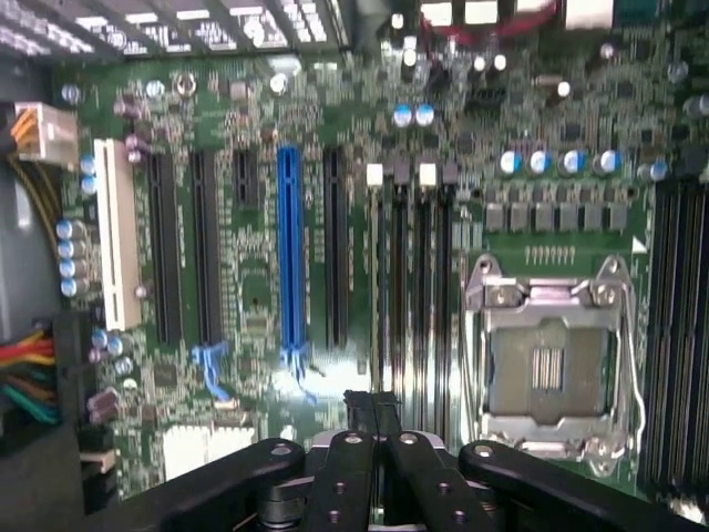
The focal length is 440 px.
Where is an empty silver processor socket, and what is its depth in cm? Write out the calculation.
Location: (548, 360)
Edges: (466, 365), (636, 366)
Size in pixels = √((636 - 466)² + (366 - 365)²) = 170 px
True size ≈ 7.6 cm
Depth = focal length × true size / size in pixels = 440 × 7.6 / 170 = 19.7 cm
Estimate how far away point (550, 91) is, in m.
0.188
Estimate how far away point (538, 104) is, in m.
0.188
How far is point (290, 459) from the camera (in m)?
0.096
